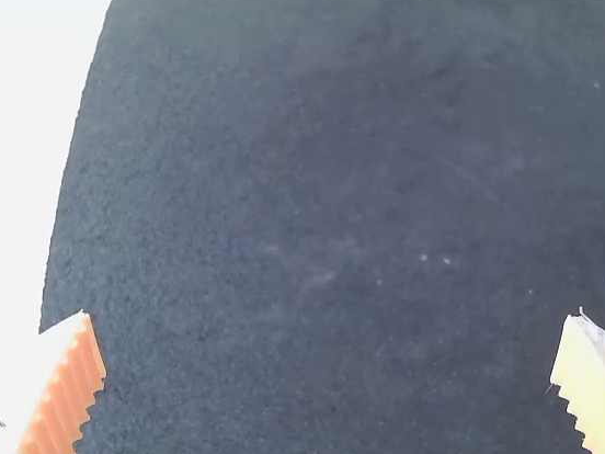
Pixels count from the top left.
The black mat at <316, 199> lies at roughly 0.45 metres from the camera.
The spot at <466, 50> and the spot at <483, 252> differ in depth, and the closer of them is the spot at <483, 252>.
The segment joining the black mat at <316, 199> and the spot at <168, 286> has a length of 0.13 metres.
In camera coordinates, the spot at <569, 127> has a depth of 0.47 metres.
